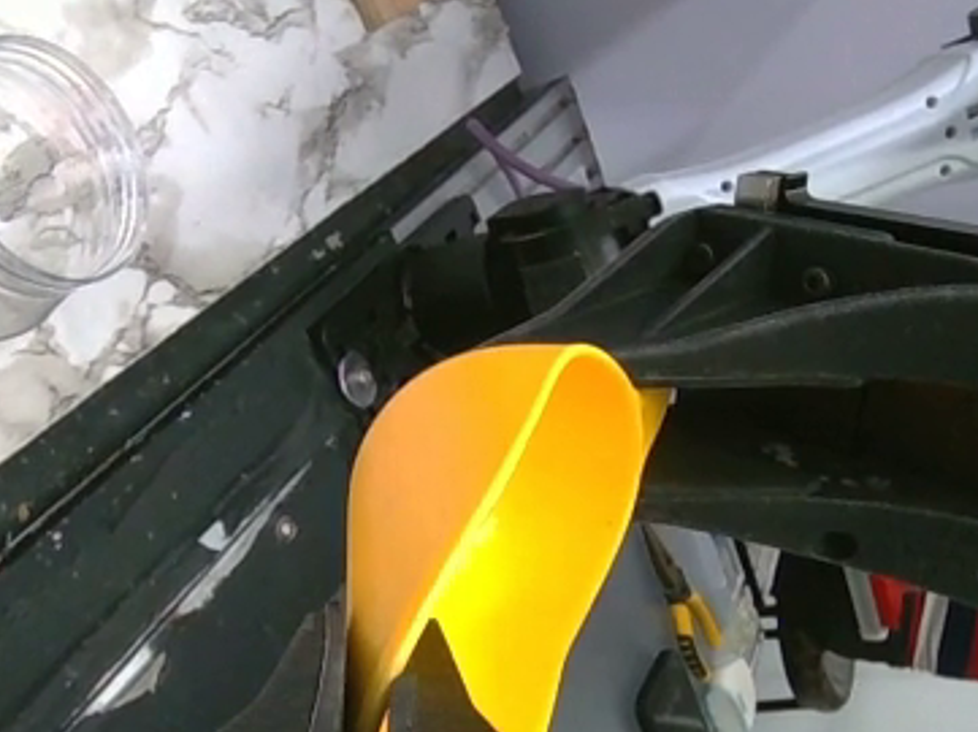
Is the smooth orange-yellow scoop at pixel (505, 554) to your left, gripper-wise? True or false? False.
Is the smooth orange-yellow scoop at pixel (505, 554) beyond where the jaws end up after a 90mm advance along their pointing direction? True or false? False.
